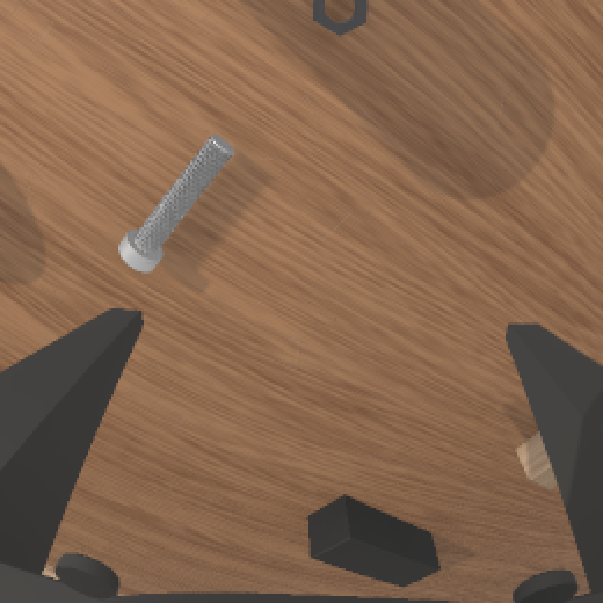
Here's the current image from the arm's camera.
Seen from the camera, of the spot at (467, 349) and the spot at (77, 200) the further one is the spot at (467, 349).
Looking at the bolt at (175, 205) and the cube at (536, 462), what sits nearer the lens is the bolt.
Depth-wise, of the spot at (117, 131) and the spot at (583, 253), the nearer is the spot at (117, 131).
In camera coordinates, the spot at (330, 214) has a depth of 20.9 cm.
